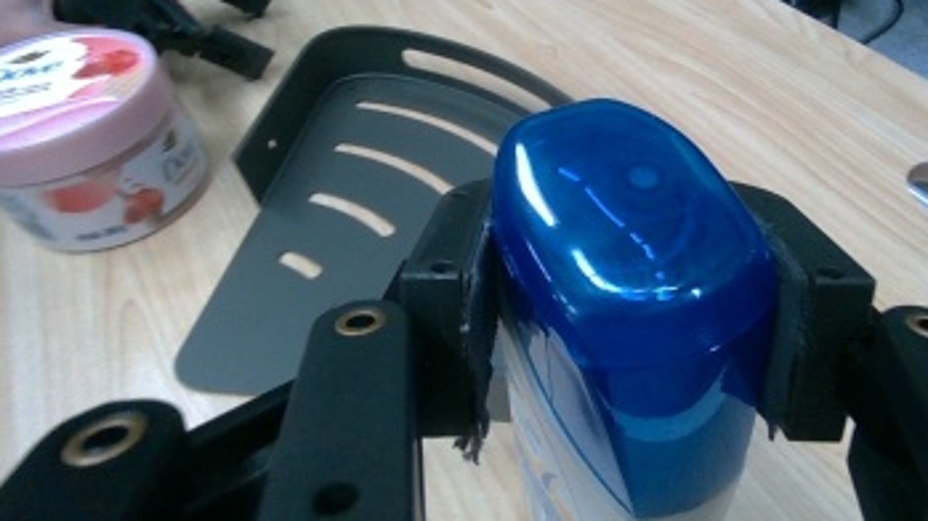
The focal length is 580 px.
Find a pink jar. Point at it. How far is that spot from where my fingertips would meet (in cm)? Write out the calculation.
Where the fingertips would meet: pixel (597, 235), depth ≈ 11.2 cm
Pink jar: pixel (89, 144), depth ≈ 25.5 cm
Ahead = object depth − fingertip depth = 25.5 − 11.2 = 14.3 cm
Right of the fingertips ≈ -21.5 cm
Down from the fingertips ≈ -3.2 cm
Total distance = √(ahead² + right² + down²) = √(14.3² + (-21.5)² + (-3.2)²) = 26.0 cm
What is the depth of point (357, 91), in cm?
37.6
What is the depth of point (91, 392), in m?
0.242
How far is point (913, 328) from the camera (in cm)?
6.8
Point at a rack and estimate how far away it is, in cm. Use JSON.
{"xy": [347, 190], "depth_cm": 32.0}
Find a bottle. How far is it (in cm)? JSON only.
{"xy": [626, 243], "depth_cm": 7.6}
